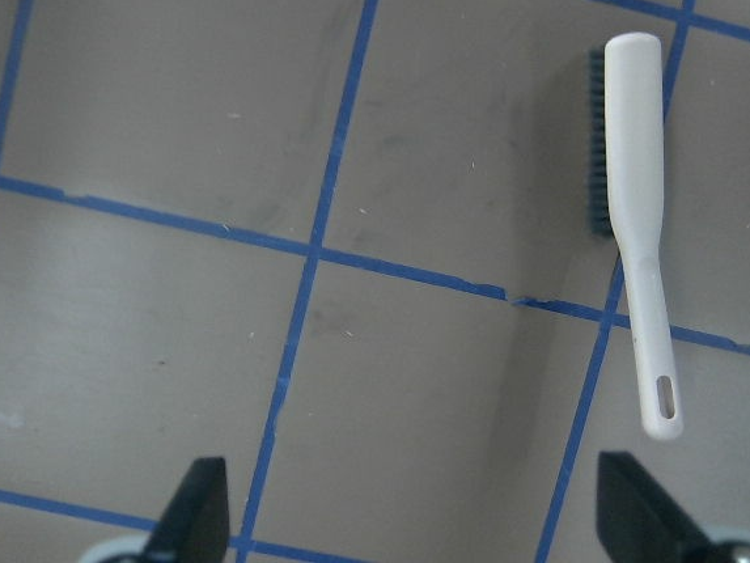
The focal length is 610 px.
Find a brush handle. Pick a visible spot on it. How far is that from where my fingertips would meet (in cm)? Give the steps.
Where the fingertips would meet: pixel (409, 469), depth ≈ 16.0 cm
Brush handle: pixel (632, 55), depth ≈ 41.3 cm
Forward = object depth − fingertip depth = 41.3 − 16.0 = 25.3 cm
Right of the fingertips ≈ 17.1 cm
Down from the fingertips ≈ -19.1 cm
Straight-line distance = √(forward² + right² + down²) = √(25.3² + 17.1² + (-19.1)²) = 36.0 cm
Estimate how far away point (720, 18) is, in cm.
46.5
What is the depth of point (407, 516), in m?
0.485
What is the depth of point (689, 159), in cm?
47.3
